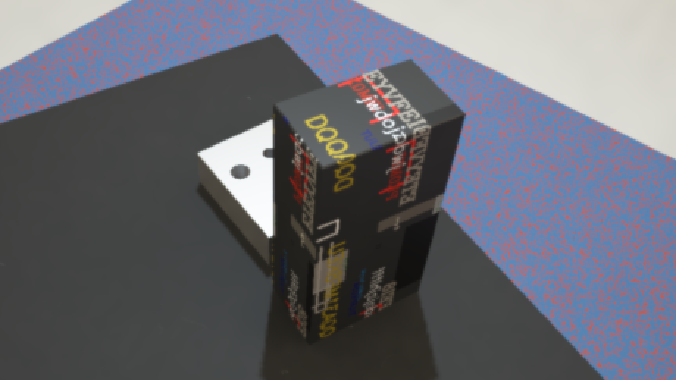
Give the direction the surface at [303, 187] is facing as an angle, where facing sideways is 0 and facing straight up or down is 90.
around 0 degrees
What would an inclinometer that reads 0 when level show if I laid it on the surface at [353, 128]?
around 0 degrees
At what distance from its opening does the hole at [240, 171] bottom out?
around 0.6 inches
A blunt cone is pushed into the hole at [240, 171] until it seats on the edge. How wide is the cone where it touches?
around 0.6 inches
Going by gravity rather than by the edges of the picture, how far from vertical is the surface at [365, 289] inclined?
around 0 degrees
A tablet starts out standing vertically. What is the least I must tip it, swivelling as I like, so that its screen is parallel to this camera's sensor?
around 49 degrees
